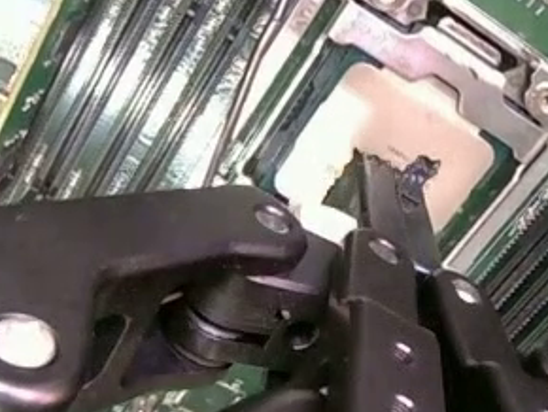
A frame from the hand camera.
Q1. distance from camera to point [316, 50]? Use cm.
A1. 17.3 cm, roughly.

Q2. Taking depth into account, what's the distance between point [316, 50] and point [473, 244]? Use cm.
A2. Close to 6.7 cm.

Q3. Is point [341, 206] less than 8 cm away from where the picture was taken?
A3. No.

Q4. Give an estimate of the distance between point [180, 144] and point [297, 61]. Use cm.
A4. It's about 3.5 cm.

